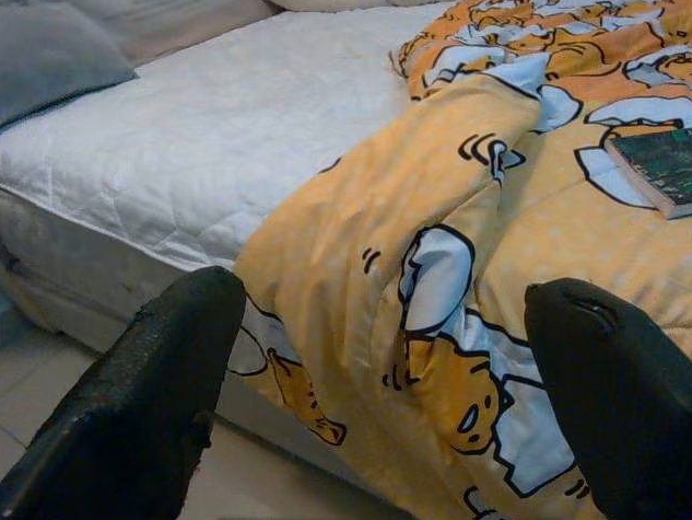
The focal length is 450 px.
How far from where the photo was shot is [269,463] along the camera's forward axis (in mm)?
892

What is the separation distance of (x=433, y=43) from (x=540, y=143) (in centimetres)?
28.5

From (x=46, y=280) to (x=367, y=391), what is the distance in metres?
0.87

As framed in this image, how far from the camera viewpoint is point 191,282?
0.09 m

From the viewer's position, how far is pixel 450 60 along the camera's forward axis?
23.98 inches

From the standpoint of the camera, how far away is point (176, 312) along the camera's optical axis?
0.07 metres

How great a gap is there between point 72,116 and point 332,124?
592mm

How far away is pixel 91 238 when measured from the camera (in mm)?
742

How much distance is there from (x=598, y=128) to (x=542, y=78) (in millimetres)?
95

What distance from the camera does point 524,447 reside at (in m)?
0.40

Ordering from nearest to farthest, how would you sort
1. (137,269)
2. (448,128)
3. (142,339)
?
(142,339), (448,128), (137,269)

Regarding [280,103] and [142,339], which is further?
[280,103]

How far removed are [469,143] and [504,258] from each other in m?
0.11

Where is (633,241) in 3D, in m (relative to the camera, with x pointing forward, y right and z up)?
(0.381, 0.247, 0.016)

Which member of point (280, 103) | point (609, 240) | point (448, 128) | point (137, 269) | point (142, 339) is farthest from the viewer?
point (280, 103)

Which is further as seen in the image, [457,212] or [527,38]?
[527,38]

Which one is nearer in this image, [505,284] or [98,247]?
[505,284]

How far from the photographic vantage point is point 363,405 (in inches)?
20.48

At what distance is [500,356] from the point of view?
406mm

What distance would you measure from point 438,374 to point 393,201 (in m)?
0.17

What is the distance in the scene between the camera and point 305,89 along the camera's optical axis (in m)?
0.85

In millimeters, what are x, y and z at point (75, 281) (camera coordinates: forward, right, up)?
(905, -546, -44)

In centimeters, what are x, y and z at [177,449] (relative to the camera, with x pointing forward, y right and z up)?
(6.9, -2.6, -2.9)
